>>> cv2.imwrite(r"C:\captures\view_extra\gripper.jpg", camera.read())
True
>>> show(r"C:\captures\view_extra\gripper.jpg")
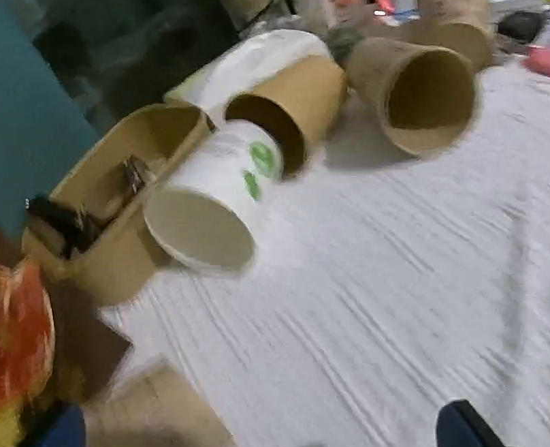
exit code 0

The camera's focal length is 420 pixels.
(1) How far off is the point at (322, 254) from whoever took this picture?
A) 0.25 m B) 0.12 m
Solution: A
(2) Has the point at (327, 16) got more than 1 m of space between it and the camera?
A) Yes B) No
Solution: B
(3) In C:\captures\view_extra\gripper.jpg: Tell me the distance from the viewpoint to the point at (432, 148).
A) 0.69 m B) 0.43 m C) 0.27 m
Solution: C
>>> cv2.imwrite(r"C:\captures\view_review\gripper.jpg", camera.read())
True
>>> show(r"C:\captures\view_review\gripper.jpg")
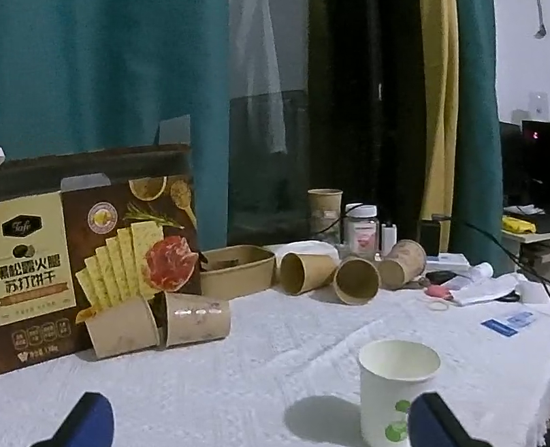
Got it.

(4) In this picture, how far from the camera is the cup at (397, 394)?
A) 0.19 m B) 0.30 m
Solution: B
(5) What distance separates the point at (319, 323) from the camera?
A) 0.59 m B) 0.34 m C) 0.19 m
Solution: A
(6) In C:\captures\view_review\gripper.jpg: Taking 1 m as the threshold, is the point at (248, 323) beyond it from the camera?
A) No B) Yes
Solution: A
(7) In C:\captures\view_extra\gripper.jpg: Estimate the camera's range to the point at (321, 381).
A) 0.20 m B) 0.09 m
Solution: A
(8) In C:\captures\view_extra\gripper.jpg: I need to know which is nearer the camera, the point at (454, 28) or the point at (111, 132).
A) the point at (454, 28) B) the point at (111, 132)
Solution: A
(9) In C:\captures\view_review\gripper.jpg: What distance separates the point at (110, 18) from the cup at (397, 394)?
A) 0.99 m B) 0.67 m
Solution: B
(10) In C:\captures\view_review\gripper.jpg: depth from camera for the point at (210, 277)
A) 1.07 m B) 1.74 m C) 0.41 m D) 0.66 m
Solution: D
